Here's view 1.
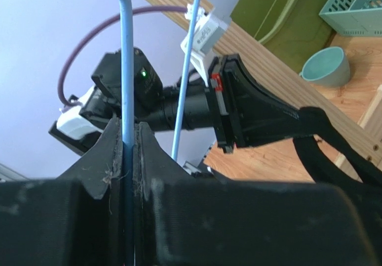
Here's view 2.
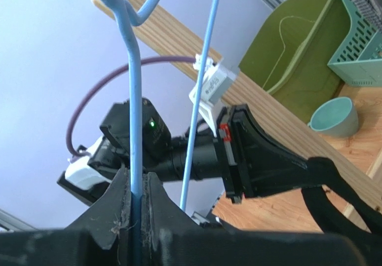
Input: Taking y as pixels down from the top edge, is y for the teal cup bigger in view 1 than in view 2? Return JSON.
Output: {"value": "no"}
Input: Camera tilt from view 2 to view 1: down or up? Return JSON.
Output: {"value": "down"}
